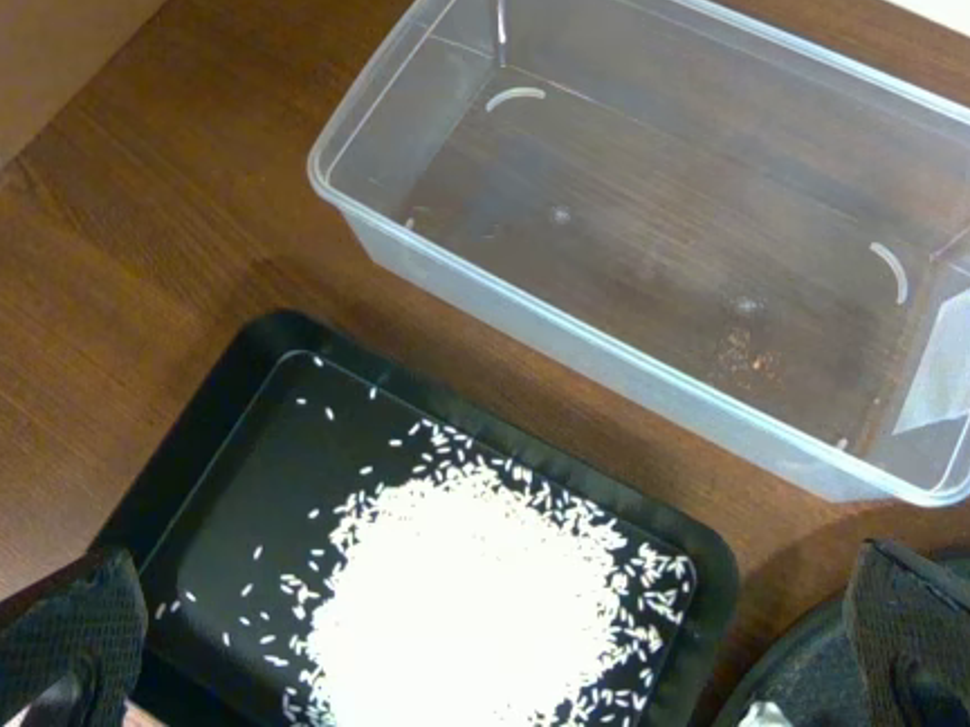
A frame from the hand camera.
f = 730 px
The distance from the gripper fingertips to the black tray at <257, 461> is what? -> About 321 millimeters from the black tray at <257, 461>.
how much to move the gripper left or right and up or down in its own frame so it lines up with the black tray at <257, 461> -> It's 129 millimeters left and 163 millimeters down.
